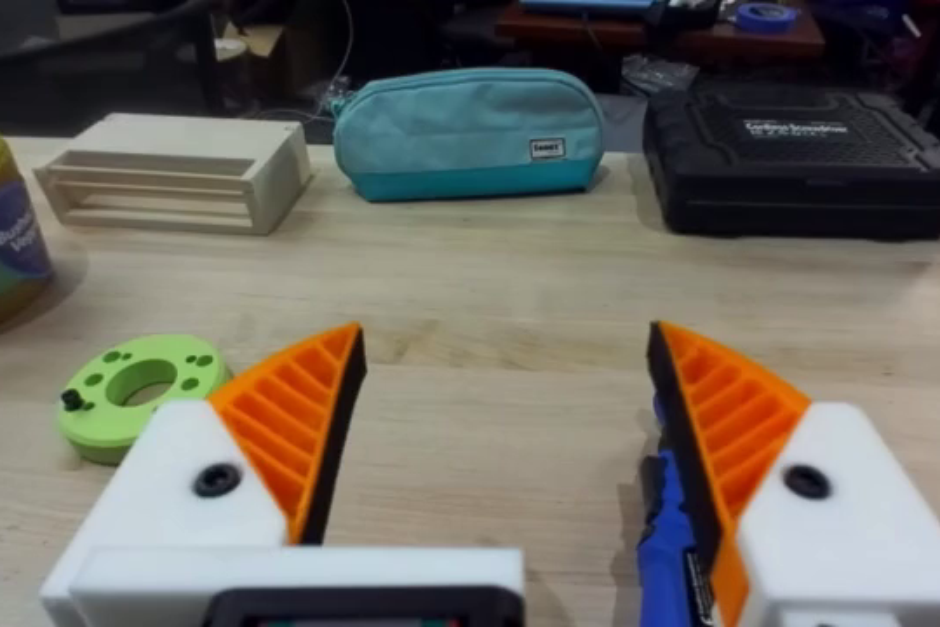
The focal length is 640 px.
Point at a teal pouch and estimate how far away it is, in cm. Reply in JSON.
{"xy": [469, 133], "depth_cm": 54.5}
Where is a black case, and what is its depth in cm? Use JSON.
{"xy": [805, 157], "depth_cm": 49.3}
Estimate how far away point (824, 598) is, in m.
0.096
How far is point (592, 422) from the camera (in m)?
0.370
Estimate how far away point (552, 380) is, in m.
0.396
